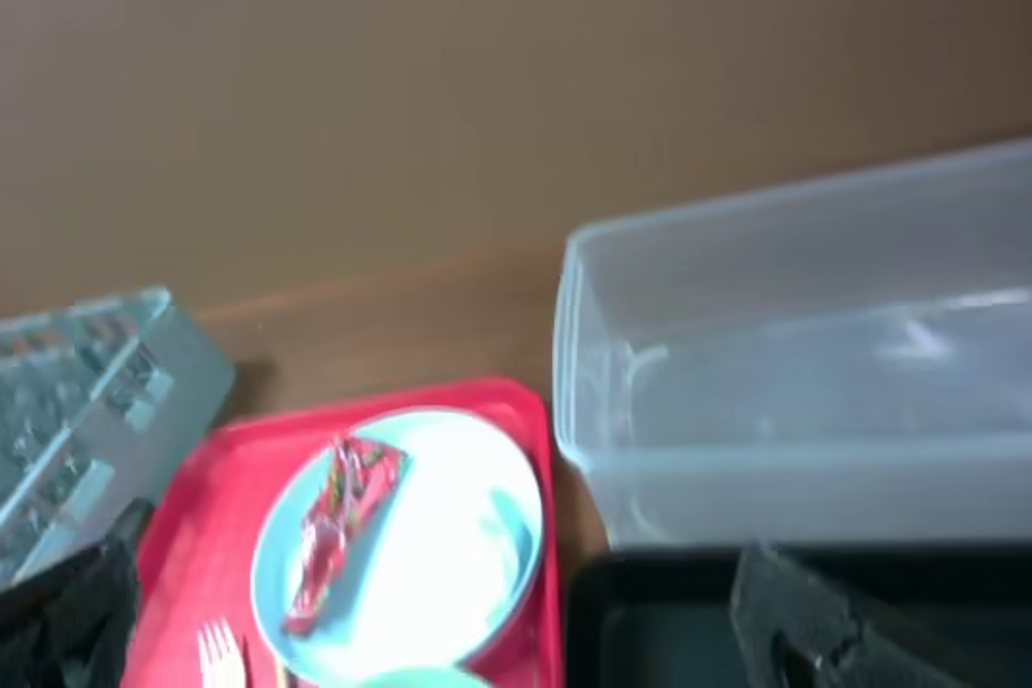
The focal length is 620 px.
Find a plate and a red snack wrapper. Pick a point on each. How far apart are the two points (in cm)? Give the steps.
Plate: at (430, 589), depth ≈ 35.1 cm
Red snack wrapper: at (367, 461), depth ≈ 42.7 cm
Difference in the image plane ≈ 7.3 cm
Depth difference = 42.7 - 35.1 = 7.6 cm
Straight-line distance = √(difference in the image plane² + depth difference²) = √(7.3² + 7.6²) = 10.5 cm
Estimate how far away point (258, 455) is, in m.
0.493
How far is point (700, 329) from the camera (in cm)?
42.1
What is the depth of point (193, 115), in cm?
56.8
